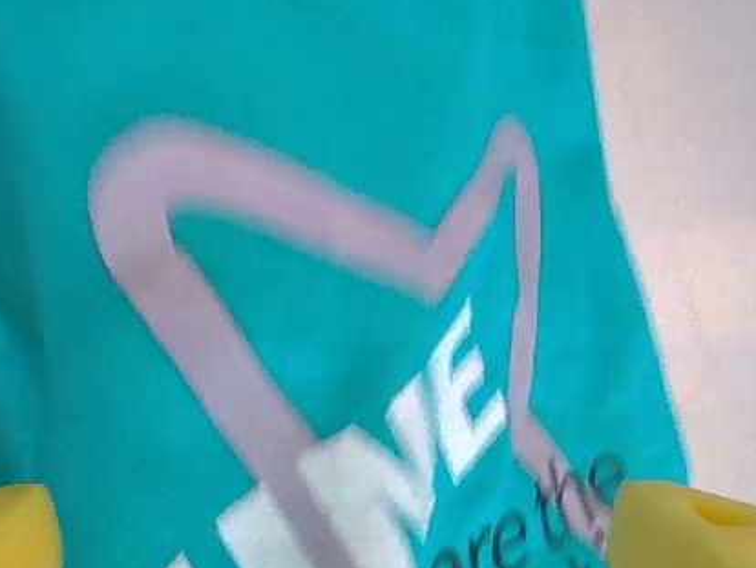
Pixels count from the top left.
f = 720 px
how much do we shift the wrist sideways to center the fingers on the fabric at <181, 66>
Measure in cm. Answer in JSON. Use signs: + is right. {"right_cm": -2.9}
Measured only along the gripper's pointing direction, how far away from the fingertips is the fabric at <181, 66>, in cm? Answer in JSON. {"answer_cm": 6.9}
